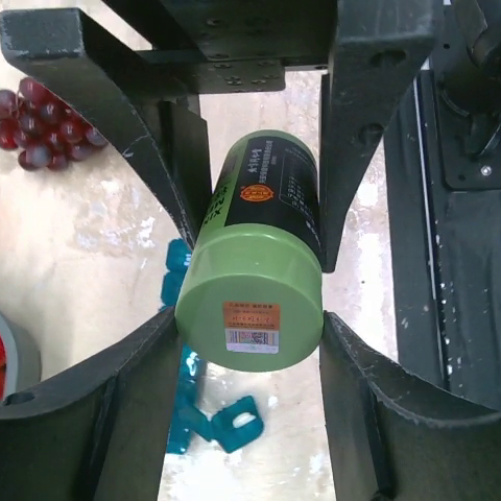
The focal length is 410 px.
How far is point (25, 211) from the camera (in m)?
0.388
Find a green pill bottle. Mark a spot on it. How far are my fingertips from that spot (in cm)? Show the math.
Where the fingertips would meet: pixel (250, 321), depth ≈ 14.8 cm
Green pill bottle: pixel (248, 308), depth ≈ 12.7 cm
Forward = object depth − fingertip depth = 12.7 − 14.8 = -2.1 cm
Right of the fingertips ≈ 0.1 cm
Down from the fingertips ≈ -0.7 cm
Total distance = √(forward² + right² + down²) = √((-2.1)² + 0.1² + (-0.7)²) = 2.2 cm
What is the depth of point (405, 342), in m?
0.354
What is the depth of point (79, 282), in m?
0.371
